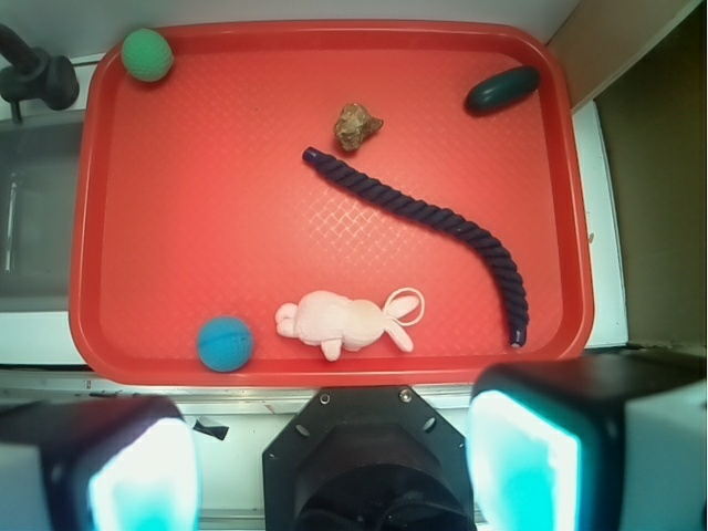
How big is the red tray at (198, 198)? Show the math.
Actual span ≈ 39.9 cm
Opposite edges: (76, 204), (582, 204)
Span in pixels = 582 - 76 = 506 px
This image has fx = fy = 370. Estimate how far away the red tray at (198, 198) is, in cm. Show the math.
Depth = focal length × actual span / span in pixels = 370 × 39.9 / 506 = 29.2 cm
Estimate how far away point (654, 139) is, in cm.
25.2
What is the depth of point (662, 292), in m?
0.255
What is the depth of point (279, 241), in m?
0.288
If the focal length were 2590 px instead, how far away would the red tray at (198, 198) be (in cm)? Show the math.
Depth = focal length × actual span / span in pixels = 2590 × 39.9 / 506 = 204.2 cm
